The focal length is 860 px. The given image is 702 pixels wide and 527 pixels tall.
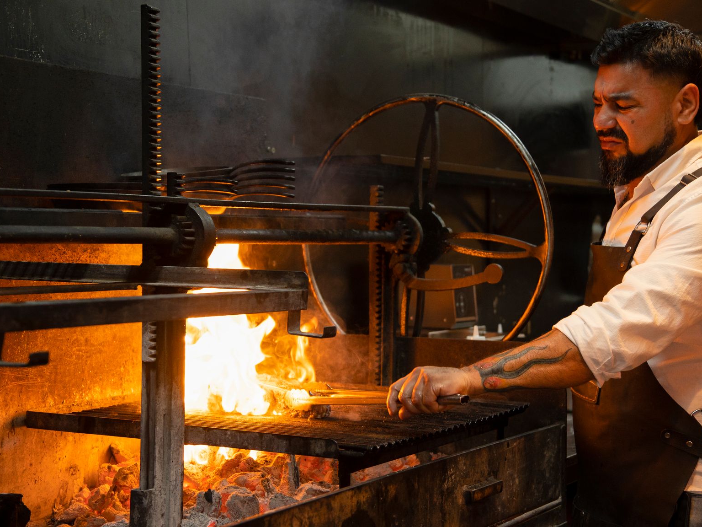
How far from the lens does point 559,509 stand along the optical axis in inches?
80.0

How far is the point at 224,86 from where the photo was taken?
276cm

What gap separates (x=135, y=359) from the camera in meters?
2.30

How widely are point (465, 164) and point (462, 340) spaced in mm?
1637

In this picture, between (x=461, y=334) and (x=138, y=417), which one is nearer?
(x=138, y=417)

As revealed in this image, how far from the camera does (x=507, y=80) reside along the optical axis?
4.35 meters

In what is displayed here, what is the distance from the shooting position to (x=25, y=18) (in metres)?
2.09

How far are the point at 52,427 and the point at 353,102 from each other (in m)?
1.86

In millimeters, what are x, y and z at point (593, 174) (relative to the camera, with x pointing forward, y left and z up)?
(5149, -1459, 535)

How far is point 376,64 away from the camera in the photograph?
3.45m

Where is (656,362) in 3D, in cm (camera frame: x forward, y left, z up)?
(158, -57, -18)

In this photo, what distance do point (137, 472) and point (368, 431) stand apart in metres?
0.65

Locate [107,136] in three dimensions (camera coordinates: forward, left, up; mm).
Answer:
(2200, 613, 321)

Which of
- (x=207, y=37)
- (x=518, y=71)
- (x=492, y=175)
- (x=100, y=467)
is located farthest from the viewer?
(x=518, y=71)

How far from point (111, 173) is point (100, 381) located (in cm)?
52

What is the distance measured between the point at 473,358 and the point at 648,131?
2.71ft

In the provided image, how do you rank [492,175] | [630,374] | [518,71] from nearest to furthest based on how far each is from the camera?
[630,374]
[492,175]
[518,71]

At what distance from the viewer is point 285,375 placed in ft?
8.42

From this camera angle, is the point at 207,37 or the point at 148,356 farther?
the point at 207,37

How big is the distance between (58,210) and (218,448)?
86 centimetres

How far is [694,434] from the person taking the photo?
5.10 feet

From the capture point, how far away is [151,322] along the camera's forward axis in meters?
1.41
